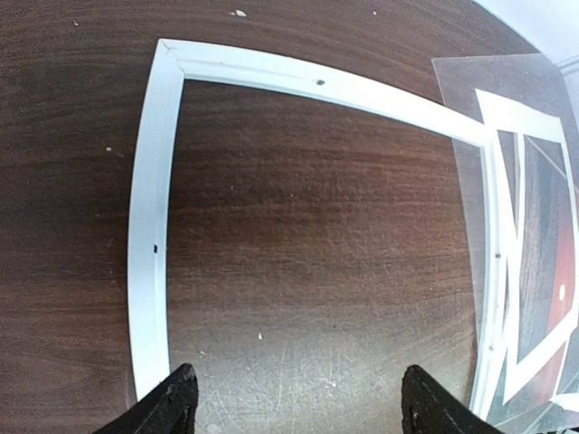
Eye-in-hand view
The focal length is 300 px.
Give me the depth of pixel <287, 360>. Its depth is about 19.2 cm.
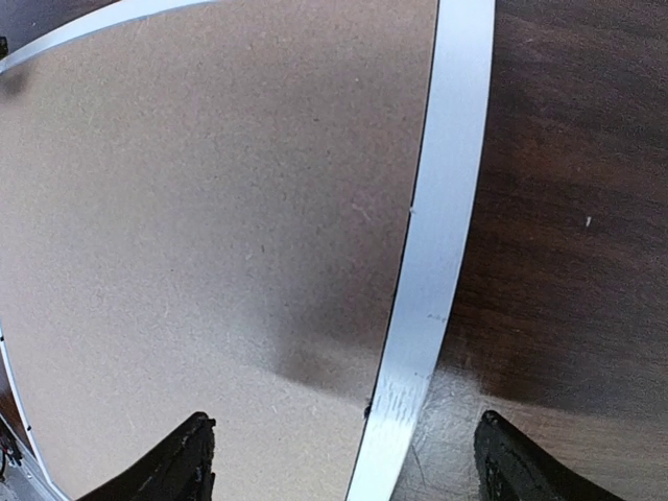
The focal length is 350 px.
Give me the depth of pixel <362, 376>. Its depth is about 11.0 cm.
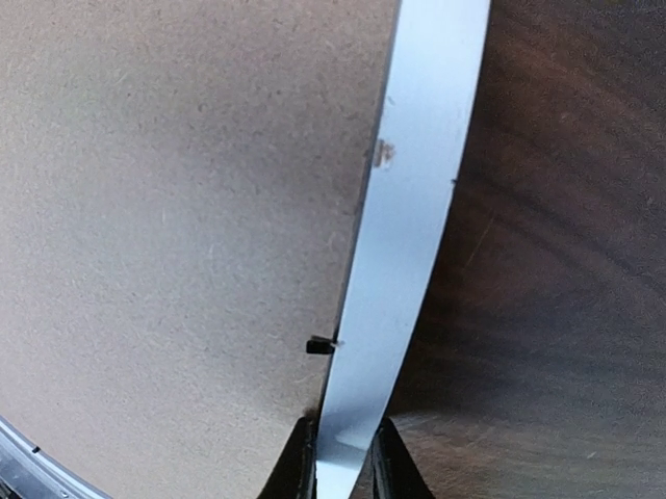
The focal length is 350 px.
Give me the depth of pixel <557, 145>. Its depth is about 6.5 cm.
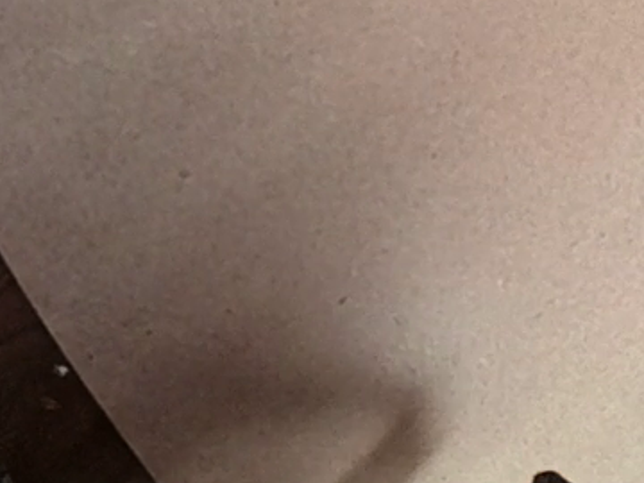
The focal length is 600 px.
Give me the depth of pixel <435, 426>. Its depth is about 11.8 cm.
